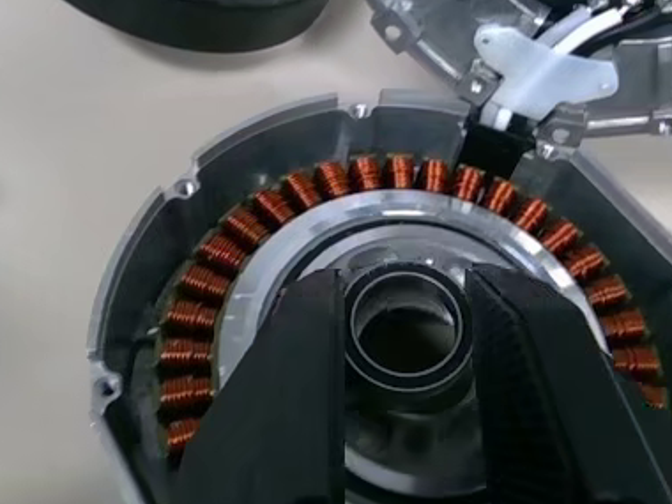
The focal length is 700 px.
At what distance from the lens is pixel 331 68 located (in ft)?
0.532

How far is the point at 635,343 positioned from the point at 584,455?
5.4 centimetres

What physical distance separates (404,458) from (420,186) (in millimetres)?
47

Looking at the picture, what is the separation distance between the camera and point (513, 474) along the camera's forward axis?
74 mm

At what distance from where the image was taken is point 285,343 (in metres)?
0.075

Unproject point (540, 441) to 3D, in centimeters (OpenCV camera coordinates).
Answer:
(1.9, 1.8, 6.6)

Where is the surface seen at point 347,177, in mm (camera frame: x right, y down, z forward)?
(2, -12, 118)

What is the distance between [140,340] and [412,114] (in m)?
0.059

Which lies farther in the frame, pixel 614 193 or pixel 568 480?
pixel 614 193

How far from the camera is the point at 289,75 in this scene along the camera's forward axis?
16.0cm

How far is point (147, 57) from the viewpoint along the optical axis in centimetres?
15.8

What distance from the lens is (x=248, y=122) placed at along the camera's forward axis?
4.39 inches

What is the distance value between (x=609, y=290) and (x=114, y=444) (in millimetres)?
77

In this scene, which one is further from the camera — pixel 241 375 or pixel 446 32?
pixel 446 32

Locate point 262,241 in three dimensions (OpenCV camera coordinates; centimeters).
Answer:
(-1.1, -0.2, 10.8)

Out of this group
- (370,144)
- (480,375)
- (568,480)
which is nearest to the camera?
(568,480)

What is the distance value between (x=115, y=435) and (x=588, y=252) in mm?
78

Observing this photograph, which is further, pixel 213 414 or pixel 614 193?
pixel 614 193

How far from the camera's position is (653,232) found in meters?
0.111

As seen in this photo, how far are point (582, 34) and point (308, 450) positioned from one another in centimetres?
7.9

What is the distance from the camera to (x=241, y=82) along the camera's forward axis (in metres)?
0.157

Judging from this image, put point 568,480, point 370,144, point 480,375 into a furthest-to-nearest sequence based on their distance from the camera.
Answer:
point 370,144
point 480,375
point 568,480

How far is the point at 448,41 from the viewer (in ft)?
0.369
